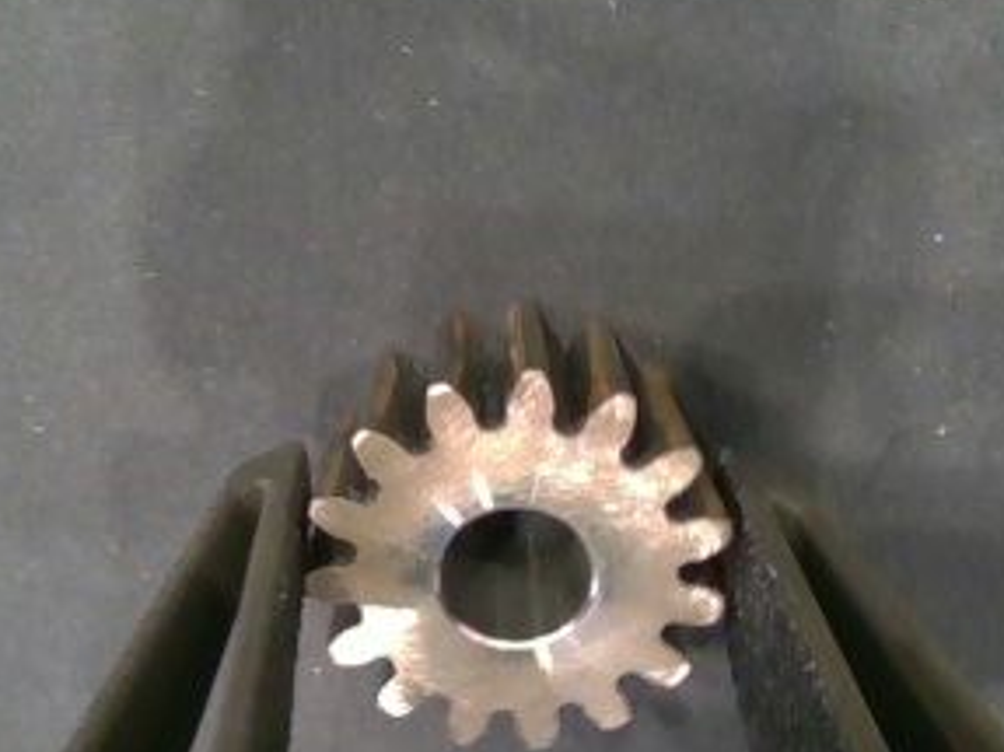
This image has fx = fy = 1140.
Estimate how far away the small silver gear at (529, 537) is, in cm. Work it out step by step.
Actual span ~ 4.1 cm
Edge pixels: (348, 441), (694, 625)
Span in the image = sqrt((694 - 348)**2 + (625 - 441)**2) = 392 px
Depth = focal length * actual span / span in the image = 1140 * 4.1 / 392 = 11.9 cm
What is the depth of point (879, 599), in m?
0.099
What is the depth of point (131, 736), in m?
0.086
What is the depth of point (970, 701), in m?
0.088
